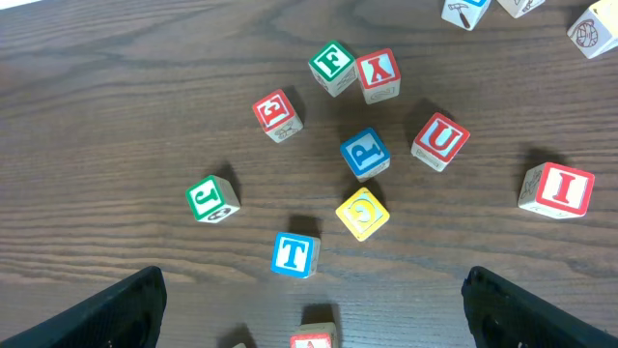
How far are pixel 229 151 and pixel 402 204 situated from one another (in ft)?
0.545

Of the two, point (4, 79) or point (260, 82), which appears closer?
point (260, 82)

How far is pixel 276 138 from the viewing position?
0.283 meters

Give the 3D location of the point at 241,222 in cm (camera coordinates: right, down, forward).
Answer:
(-6.3, 4.4, 28.4)

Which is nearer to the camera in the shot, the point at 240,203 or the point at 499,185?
the point at 499,185

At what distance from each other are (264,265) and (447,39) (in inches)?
10.09

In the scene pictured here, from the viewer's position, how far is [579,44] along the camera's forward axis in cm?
24.9

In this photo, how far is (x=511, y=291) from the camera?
0.245ft

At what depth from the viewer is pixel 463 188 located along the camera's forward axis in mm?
250

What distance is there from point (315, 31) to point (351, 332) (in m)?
0.273

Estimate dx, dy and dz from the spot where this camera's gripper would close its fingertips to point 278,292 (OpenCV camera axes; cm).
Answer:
(-2.7, 6.6, 17.0)

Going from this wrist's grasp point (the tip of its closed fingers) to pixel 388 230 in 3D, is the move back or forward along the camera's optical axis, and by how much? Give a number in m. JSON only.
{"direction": "forward", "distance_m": 0.160}

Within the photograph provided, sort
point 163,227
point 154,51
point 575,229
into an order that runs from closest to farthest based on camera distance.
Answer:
point 575,229 < point 163,227 < point 154,51

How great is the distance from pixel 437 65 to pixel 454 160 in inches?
3.42

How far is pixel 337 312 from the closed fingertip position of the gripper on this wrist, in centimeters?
17.6

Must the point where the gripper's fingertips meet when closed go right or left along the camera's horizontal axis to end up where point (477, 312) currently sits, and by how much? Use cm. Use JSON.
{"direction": "right", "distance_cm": 4.7}

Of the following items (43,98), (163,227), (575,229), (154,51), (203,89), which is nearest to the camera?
(575,229)

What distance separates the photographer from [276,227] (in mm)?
276

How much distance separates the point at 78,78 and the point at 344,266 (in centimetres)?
36.9

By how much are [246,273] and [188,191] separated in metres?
0.086

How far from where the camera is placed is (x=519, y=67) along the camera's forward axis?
25.8 centimetres

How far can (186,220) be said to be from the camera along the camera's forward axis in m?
0.297

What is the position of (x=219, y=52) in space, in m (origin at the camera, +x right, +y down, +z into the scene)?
(-0.096, -0.127, 0.327)

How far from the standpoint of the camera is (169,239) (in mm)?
297

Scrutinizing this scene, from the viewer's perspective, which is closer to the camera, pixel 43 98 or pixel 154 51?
pixel 154 51

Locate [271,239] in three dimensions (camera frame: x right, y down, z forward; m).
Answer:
(-0.035, 0.057, 0.276)

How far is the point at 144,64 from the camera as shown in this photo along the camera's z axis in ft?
1.136
